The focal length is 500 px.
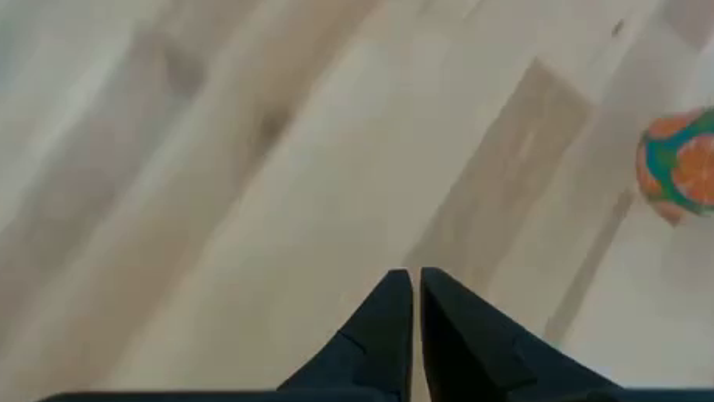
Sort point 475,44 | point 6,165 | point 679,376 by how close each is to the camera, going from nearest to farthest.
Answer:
1. point 6,165
2. point 475,44
3. point 679,376

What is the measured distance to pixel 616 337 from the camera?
29.4 cm

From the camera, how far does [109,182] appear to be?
23.4 cm

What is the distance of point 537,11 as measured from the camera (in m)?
0.281

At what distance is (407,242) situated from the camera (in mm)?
265

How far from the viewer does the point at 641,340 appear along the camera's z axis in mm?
298

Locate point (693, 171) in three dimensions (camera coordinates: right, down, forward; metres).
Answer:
(0.182, -0.016, 0.265)

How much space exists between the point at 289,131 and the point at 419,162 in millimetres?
70

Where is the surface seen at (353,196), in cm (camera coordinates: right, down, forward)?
(-0.2, -0.2, 25.9)

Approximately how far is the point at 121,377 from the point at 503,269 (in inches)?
7.92

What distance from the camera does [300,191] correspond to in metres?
0.253

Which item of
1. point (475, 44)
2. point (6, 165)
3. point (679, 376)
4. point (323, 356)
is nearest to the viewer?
point (323, 356)

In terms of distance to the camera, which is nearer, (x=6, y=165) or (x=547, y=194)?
(x=6, y=165)

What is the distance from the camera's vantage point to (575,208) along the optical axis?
0.941 ft

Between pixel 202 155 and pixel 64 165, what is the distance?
0.199 feet

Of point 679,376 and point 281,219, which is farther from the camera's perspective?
point 679,376

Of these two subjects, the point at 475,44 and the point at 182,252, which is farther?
the point at 475,44

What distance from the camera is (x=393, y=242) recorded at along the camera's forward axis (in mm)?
263

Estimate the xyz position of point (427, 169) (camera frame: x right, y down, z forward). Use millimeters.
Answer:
(38, -17, 267)

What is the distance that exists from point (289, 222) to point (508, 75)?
5.70 inches

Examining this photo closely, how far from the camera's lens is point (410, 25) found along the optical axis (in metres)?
0.265

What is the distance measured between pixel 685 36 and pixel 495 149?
0.148 metres

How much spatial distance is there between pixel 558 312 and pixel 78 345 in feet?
0.817
